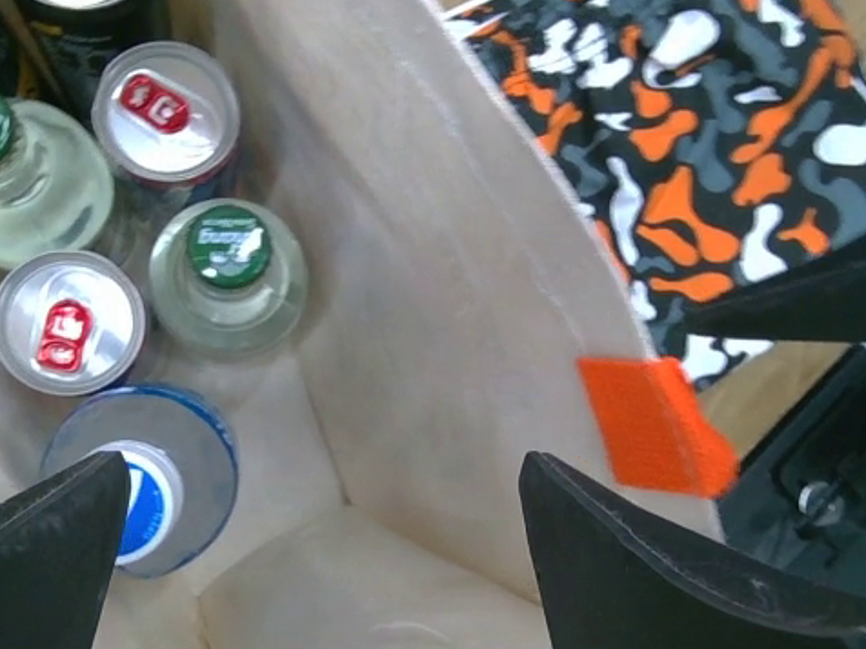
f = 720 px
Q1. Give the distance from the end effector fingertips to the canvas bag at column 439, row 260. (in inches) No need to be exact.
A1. 5 inches

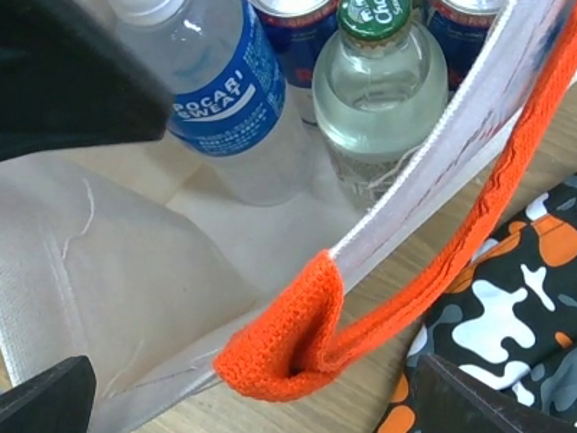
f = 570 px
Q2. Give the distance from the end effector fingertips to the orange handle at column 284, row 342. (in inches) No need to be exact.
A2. 1 inch

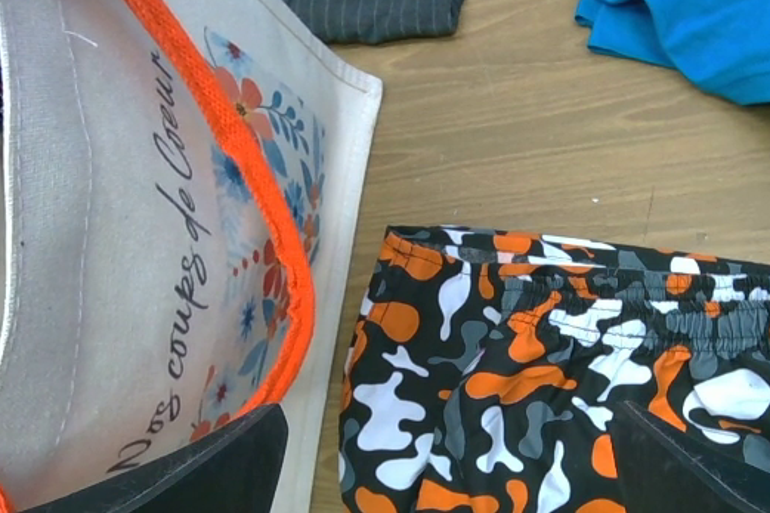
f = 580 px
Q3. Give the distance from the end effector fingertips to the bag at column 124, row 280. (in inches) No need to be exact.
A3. 5 inches

